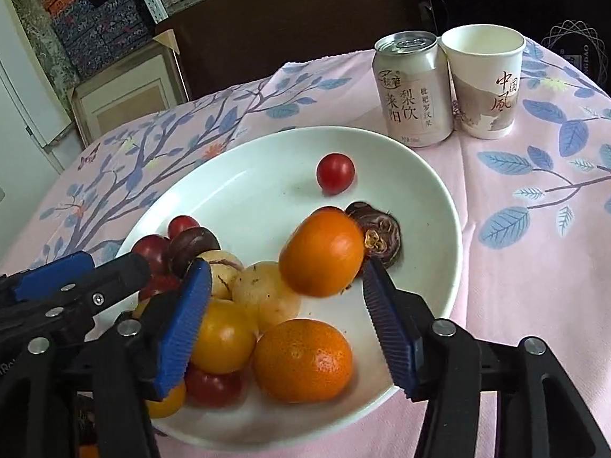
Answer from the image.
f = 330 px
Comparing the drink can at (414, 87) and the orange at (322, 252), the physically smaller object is the orange.
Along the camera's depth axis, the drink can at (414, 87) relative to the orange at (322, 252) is farther.
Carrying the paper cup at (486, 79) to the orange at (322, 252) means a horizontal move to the left in the frame.
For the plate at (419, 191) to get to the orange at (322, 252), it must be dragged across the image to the left.
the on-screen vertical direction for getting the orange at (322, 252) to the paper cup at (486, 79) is up
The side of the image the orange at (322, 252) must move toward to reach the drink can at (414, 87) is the right.
